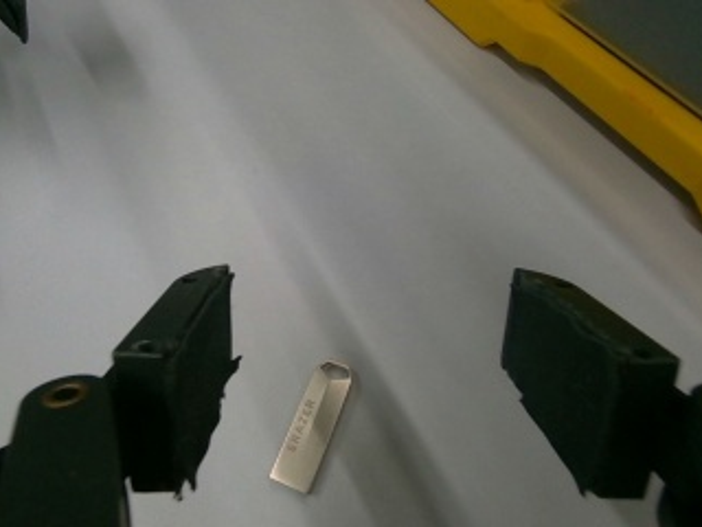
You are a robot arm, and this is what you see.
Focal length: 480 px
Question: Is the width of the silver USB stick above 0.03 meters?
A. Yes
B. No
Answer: B

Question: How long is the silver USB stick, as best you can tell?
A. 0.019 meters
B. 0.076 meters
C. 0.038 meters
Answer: C

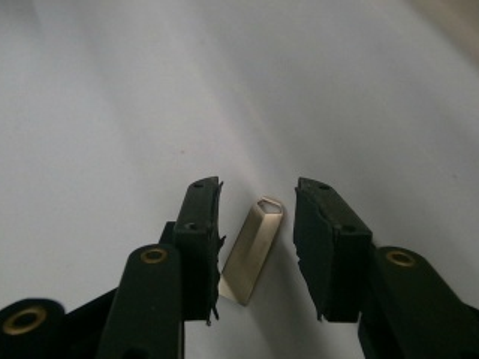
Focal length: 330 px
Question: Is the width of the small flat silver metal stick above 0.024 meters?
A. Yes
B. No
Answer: B

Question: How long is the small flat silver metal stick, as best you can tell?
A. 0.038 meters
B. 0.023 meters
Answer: A

